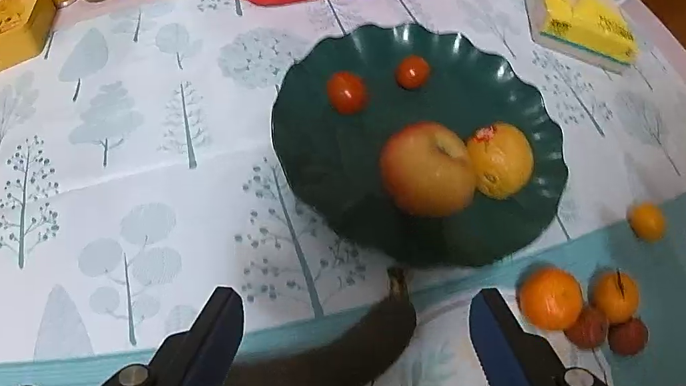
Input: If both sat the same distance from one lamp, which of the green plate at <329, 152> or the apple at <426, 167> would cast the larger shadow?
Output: the green plate
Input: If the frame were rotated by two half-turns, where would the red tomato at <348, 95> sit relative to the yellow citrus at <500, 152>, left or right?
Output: left
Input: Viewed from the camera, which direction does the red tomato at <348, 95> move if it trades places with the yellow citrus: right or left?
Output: right
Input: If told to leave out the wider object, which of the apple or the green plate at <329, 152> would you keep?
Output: the apple
